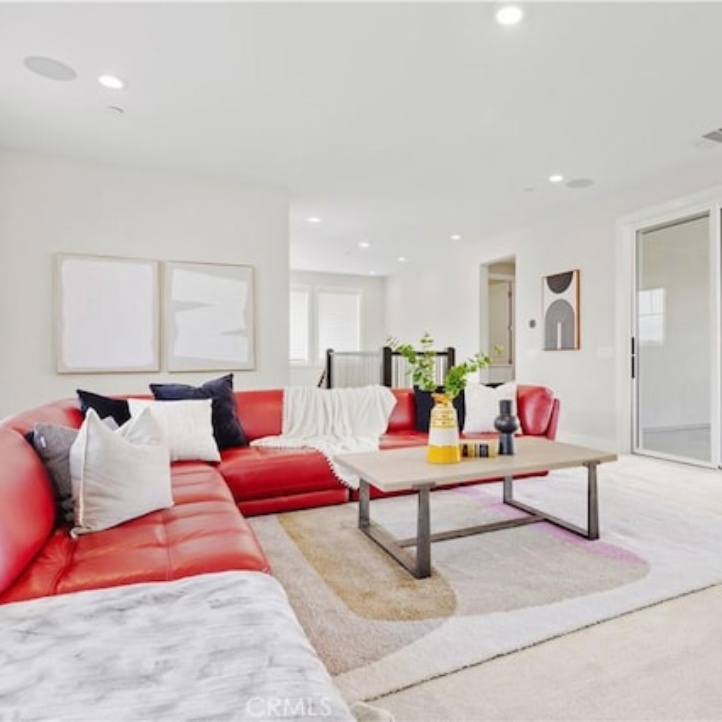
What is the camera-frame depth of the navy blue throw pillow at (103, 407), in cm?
311.7
